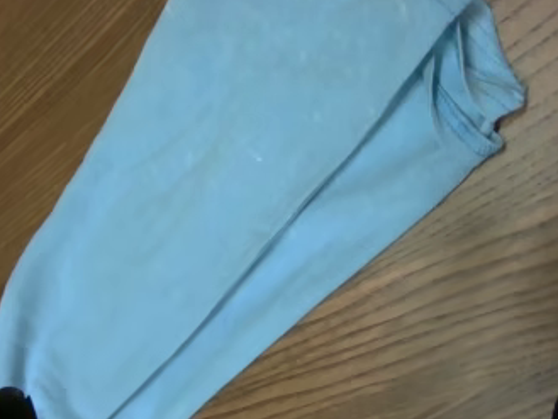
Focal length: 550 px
[request] The spot at (x=94, y=83) is how far from the camera, in mm?
[reply] 370
[request] what is distance of the spot at (x=26, y=126) to the camera
(Unit: mm)
[reply] 399
[request] From this vantage point, how far off is the spot at (x=12, y=177), in mm?
[reply] 408
[request] the spot at (x=423, y=27) further than 510 millimetres from cam
(Y/N)
[reply] N
